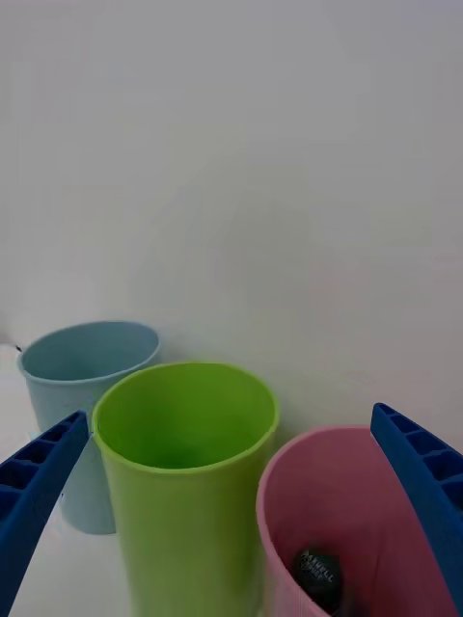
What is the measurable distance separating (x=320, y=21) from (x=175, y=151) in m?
0.197

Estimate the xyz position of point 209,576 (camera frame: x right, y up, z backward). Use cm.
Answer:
(-1.5, -22.6, -31.9)

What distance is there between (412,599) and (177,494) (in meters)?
0.220

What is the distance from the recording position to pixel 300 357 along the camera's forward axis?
16.34 inches

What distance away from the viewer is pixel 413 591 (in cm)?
31.1

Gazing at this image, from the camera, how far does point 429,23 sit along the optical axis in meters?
0.272

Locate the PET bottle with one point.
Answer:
[317,575]

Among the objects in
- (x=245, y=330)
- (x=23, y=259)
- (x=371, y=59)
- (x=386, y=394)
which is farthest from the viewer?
(x=23, y=259)

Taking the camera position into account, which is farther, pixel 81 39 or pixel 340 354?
pixel 81 39

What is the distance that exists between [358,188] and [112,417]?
306mm

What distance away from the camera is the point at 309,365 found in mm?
411

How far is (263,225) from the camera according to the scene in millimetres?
396

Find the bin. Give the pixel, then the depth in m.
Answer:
(378, 516), 0.322 m

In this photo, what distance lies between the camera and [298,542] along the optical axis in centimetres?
32.6

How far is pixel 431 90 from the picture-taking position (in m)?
0.281

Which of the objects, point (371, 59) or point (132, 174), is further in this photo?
point (132, 174)

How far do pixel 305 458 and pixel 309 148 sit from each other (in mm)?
270

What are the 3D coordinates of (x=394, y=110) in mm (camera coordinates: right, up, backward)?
(133, 160, -299)

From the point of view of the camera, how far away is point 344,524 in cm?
33.2
